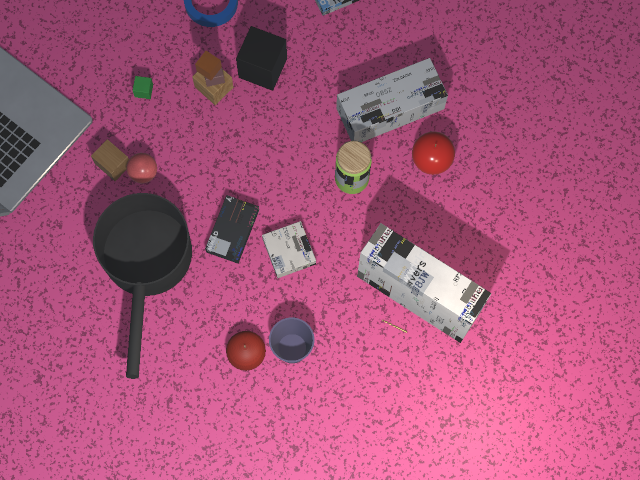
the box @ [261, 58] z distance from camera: 2.4 meters
